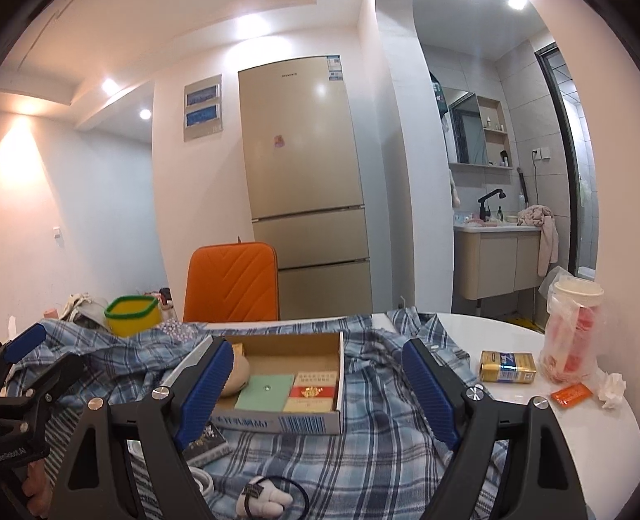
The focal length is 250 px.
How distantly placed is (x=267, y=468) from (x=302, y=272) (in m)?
1.027

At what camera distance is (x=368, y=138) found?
1.577 m

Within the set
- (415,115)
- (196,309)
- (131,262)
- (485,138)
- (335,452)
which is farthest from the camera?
(131,262)

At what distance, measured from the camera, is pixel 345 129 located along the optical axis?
1.076m

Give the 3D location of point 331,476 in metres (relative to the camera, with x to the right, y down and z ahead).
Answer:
(0.012, 0.207, 0.177)

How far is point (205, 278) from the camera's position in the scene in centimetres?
70.6

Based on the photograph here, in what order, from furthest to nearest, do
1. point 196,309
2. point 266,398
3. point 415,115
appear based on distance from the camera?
point 415,115 → point 196,309 → point 266,398

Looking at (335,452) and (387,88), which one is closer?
(335,452)

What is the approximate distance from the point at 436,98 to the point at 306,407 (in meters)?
1.571

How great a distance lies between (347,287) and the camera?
47.58 inches

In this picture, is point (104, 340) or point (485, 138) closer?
point (104, 340)

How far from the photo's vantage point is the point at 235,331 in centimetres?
51.7

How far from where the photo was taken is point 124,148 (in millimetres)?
2319

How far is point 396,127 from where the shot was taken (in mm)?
1215

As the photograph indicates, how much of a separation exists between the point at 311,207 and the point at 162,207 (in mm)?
1285

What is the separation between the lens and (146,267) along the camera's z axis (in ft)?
9.134

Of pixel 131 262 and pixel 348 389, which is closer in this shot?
pixel 348 389

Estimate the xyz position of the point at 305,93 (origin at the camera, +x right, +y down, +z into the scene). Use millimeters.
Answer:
(-67, -812, 1037)

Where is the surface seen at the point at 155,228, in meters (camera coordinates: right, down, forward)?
(-2.291, -0.471, 2.985)

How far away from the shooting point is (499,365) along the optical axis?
261 mm

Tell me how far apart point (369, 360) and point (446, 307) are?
3.806ft

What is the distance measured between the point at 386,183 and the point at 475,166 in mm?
750

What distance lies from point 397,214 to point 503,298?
1.232 meters
